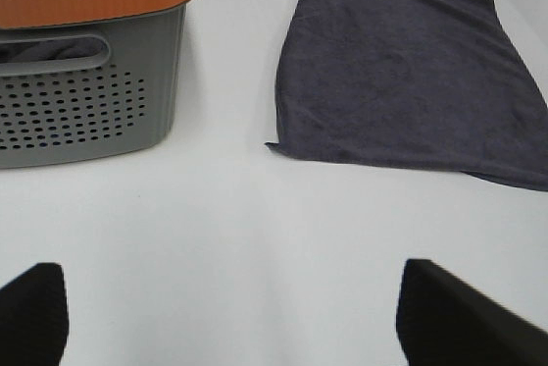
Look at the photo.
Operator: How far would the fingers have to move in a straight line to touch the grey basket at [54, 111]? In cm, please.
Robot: 30.0 centimeters
